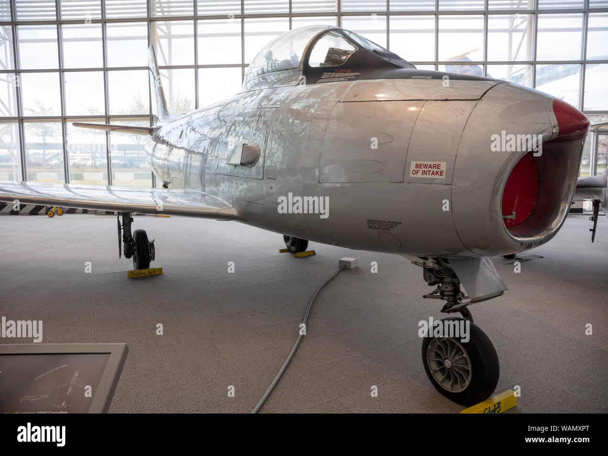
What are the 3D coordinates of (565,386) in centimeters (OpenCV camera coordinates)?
(178, 108, 271)

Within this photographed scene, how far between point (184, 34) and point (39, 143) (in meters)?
6.48

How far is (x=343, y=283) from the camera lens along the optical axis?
208 inches

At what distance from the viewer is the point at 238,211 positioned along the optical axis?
370cm

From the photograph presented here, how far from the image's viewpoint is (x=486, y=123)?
81.3 inches

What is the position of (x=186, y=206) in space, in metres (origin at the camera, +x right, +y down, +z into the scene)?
(-1.18, -0.21, 3.99)

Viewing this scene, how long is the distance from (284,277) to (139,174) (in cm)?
1115

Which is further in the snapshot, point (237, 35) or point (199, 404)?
point (237, 35)

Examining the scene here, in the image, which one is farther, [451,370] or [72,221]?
[72,221]

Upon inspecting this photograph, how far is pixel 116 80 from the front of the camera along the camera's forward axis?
13.8 meters

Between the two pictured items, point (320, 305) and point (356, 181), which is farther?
point (320, 305)

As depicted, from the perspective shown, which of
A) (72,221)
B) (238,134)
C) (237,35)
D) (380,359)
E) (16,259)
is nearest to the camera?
(380,359)

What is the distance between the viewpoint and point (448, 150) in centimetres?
213

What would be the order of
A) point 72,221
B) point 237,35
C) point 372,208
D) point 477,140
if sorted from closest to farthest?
1. point 477,140
2. point 372,208
3. point 72,221
4. point 237,35

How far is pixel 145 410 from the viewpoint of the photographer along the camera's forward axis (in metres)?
2.46

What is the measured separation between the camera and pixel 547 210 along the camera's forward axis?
7.87 feet

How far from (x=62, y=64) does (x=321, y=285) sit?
13857 millimetres

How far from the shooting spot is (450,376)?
105 inches

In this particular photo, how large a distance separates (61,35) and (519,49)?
15847mm

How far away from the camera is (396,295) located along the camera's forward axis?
4.79m

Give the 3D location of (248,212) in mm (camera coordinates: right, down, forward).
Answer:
(-499, -139, 3550)

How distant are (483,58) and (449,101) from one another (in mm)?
13404
